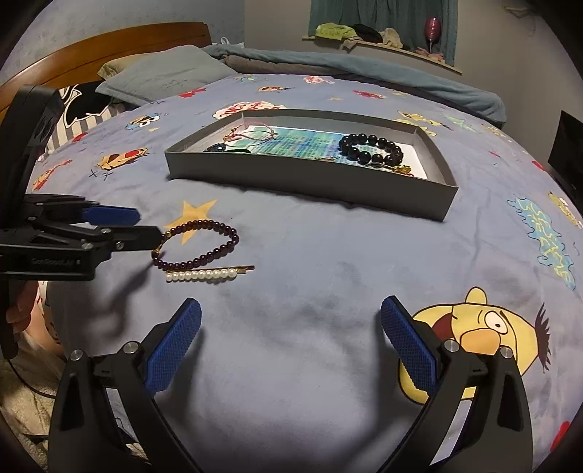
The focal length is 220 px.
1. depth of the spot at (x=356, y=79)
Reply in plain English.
The range from the camera to the spot at (x=356, y=79) is 91.0 centimetres.
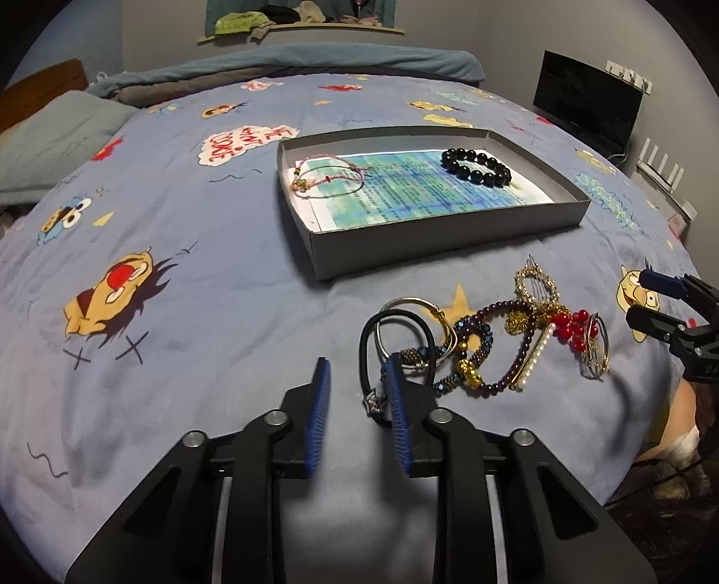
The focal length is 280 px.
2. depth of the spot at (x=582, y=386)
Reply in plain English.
The range from the camera to the spot at (x=582, y=386) is 13.7 centimetres.
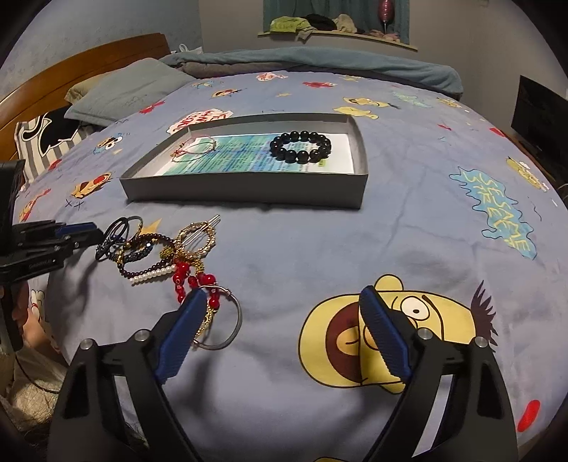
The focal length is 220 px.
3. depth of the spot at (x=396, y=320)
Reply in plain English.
The range from the camera to the spot at (x=396, y=320) is 7.7 centimetres.
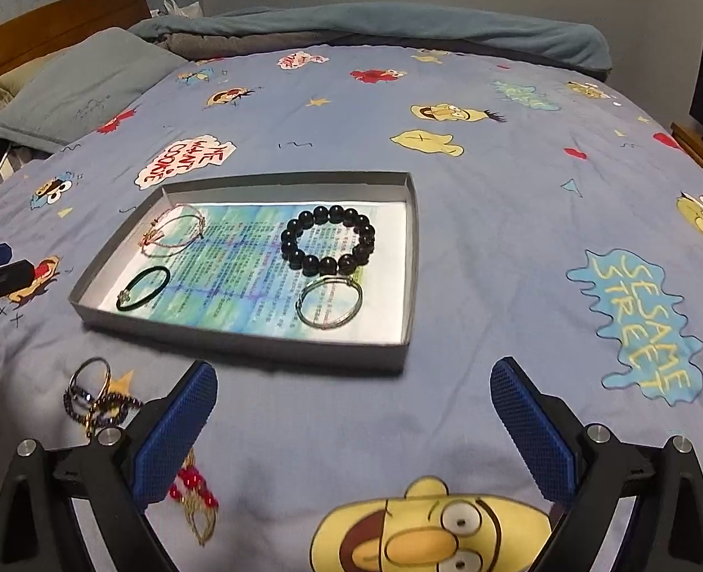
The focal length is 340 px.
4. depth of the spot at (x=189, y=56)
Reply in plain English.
The range from the camera to the spot at (x=189, y=56) is 97.5 centimetres.
